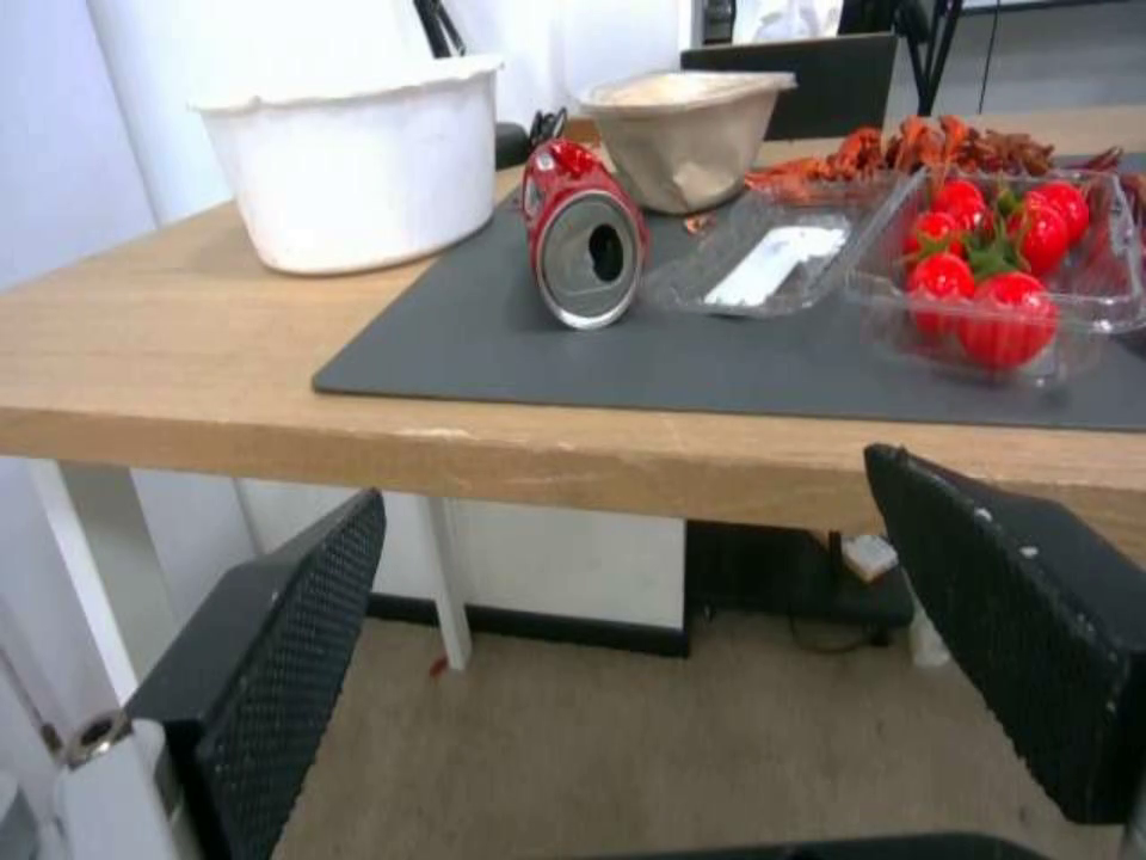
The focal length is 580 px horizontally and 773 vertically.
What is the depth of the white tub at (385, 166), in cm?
40.6
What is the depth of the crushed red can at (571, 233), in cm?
28.5
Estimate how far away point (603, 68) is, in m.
0.753
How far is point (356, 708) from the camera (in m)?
1.136
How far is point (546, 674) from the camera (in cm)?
115.0
